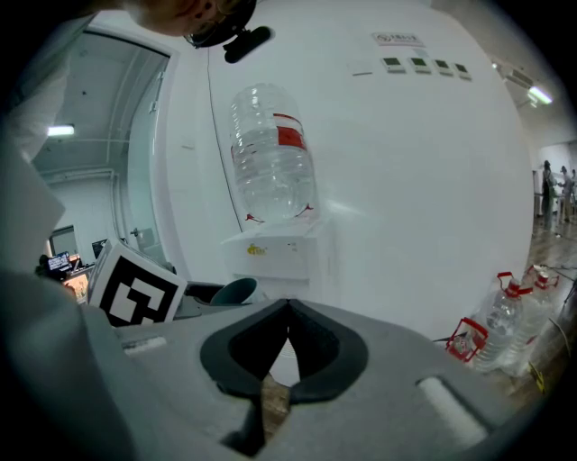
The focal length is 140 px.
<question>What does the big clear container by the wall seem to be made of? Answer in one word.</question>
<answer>Plastic</answer>
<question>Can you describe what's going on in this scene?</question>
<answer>A wide-angle camera looks past a grey gripper with black jaws towards a plain white wall, where a large clear bottle with a red label stands on a white surface. A board with a black-and-white square marker is on the left near an open doorway, and more clear bottles with red handles sit on the right. Screens are visible through the doorway, and people can be seen in the far background on the right.</answer>
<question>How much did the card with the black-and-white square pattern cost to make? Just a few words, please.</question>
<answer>Can't tell from the photo.</answer>
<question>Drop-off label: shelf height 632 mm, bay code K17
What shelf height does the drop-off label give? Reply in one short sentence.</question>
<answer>The label gives a shelf height of 632 mm.</answer>
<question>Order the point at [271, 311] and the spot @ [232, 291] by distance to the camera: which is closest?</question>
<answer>The point at [271, 311].</answer>
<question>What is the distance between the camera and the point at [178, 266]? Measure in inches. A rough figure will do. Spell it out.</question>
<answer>Twenty-six inches.</answer>
